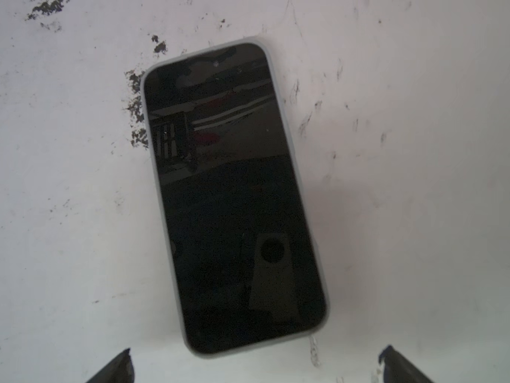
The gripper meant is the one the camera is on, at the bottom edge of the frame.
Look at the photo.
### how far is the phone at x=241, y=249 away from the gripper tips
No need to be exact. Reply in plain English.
Right now, the phone at x=241, y=249 is 2 in from the gripper tips.

